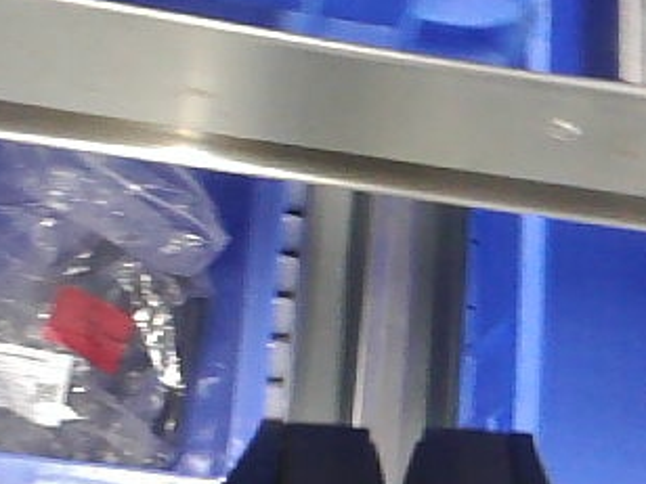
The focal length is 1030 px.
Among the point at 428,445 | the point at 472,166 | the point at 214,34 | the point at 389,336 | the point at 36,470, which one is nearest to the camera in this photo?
the point at 428,445

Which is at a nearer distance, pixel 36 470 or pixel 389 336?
pixel 36 470

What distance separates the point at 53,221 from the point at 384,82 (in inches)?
20.37

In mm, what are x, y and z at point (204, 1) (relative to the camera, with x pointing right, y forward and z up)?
(-32, 287, 66)

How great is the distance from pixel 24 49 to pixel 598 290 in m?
0.643

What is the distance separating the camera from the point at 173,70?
293mm

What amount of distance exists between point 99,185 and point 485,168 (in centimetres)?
47.1

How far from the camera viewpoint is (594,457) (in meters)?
0.811

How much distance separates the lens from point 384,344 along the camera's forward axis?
83.2 centimetres

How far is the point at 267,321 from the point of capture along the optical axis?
69.0cm

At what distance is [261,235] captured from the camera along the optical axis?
0.706m

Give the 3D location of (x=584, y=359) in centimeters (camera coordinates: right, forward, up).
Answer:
(21.2, 83.1, -9.5)

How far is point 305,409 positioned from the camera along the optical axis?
2.724 feet

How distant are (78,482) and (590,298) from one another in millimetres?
431

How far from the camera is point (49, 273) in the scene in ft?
2.480

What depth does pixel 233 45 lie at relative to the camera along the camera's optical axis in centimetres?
27.6

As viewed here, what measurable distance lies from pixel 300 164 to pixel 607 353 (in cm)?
55.5

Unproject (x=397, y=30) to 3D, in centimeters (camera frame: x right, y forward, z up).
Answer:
(2.0, 27.8, 5.6)

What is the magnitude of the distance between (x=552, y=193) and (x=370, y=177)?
6.2 centimetres

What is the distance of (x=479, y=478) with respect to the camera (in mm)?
106

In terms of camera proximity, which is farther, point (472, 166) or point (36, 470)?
point (36, 470)

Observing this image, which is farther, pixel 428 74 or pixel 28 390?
pixel 28 390

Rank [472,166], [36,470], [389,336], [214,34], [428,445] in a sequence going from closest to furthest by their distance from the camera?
[428,445], [214,34], [472,166], [36,470], [389,336]
